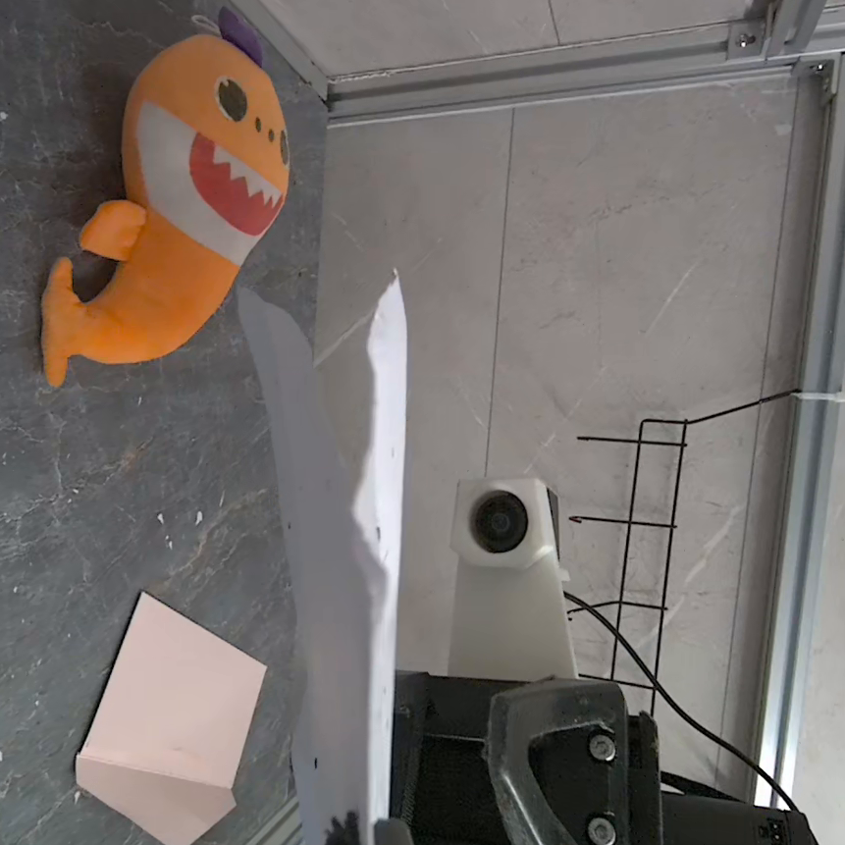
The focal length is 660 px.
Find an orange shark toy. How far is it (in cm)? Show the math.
Position in the image: (206, 132)
Opposite edges: (112, 362), (256, 36)
Apparent size = sqrt((256 - 112)^2 + (362 - 36)^2) = 356 px
True size ≈ 21.8 cm
Depth = focal length * true size / apparent size = 660 * 21.8 / 356 = 40.4 cm
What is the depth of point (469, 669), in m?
0.24
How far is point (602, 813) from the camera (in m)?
0.19
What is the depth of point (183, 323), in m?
0.44
